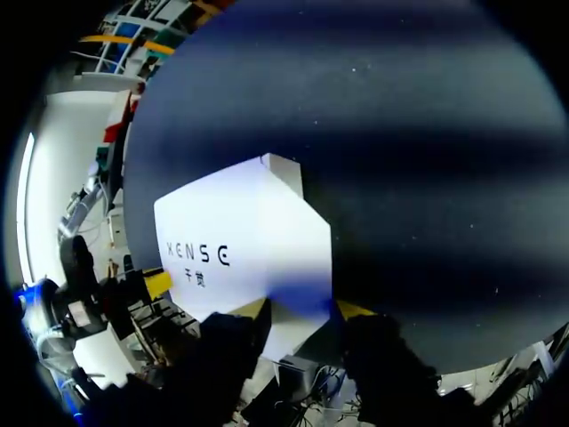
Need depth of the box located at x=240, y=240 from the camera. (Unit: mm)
113 mm
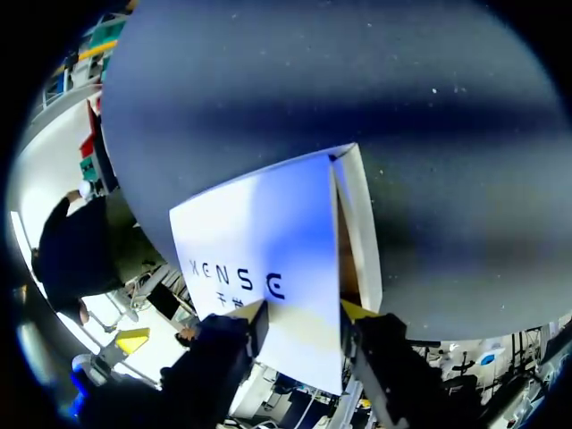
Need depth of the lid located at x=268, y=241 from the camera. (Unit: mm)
96 mm
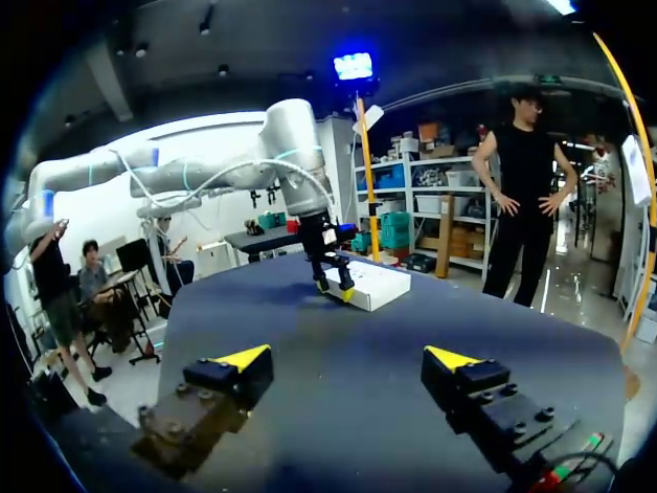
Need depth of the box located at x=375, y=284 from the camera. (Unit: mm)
474 mm
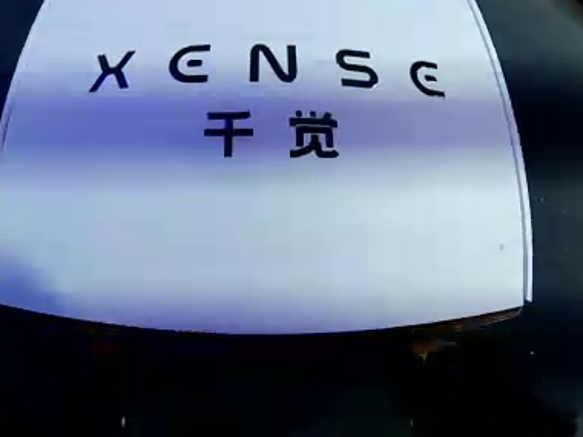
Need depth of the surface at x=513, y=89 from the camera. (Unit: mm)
153 mm
